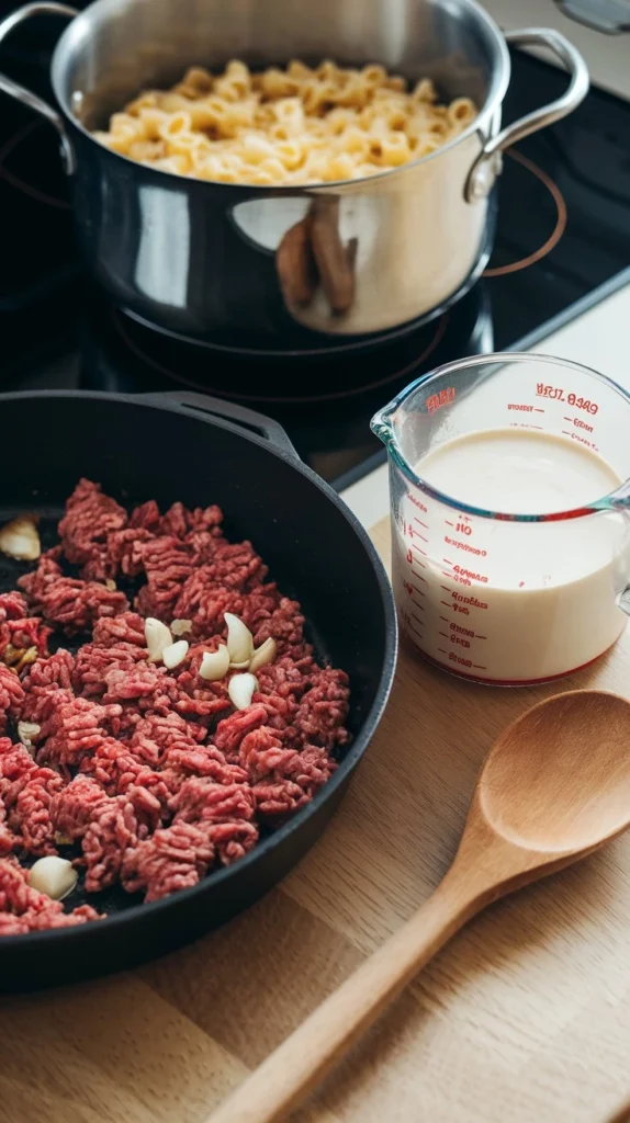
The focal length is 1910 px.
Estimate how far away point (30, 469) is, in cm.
90.5
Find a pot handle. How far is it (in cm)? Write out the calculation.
Location: (531, 120)
Edge pixels: (471, 202), (570, 43)
Size in the image = √((570 − 471)² + (202 − 43)²) = 187 px
Physical size ≈ 9.0 cm
Distance = focal length × physical size / size in the image = 1910 × 9.0 / 187 = 91.9 cm
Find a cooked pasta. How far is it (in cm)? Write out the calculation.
Location: (287, 125)
Edge pixels: (94, 135), (475, 114)
Size in the image = √((475 − 94)² + (135 − 114)²) = 382 px
Physical size ≈ 20.0 cm
Distance = focal length × physical size / size in the image = 1910 × 20.0 / 382 = 100.0 cm
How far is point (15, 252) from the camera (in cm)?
105.5
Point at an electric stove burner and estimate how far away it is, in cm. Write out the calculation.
Location: (284, 378)
Edge pixels: (139, 362), (470, 335)
Size in the image = √((470 − 139)² + (362 − 335)²) = 332 px
Physical size ≈ 17.0 cm
Distance = focal length × physical size / size in the image = 1910 × 17.0 / 332 = 97.8 cm
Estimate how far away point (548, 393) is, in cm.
85.8
